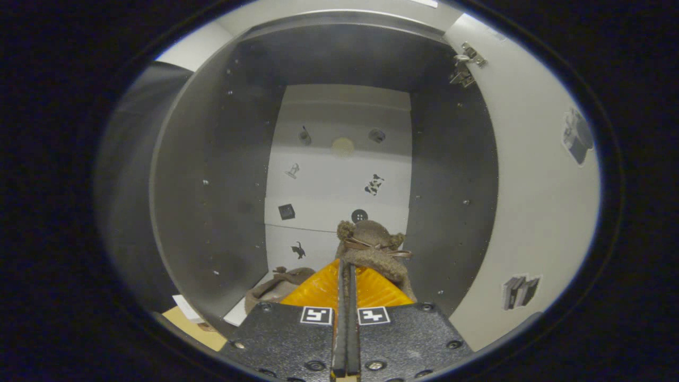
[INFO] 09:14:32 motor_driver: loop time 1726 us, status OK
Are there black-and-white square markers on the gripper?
Yes, there are two.
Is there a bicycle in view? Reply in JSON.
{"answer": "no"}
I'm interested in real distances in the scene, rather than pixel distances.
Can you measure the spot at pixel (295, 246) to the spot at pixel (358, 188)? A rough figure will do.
9 inches
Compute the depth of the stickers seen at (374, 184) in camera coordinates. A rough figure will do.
15 inches
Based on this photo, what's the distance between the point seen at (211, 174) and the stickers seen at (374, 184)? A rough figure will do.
13 inches
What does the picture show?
A fisheye view shows a gripper holding a grey-brown cloth-like item above a white surface with small dark pictures on it, between dark side walls.
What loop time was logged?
The logged loop time was 1726 us.
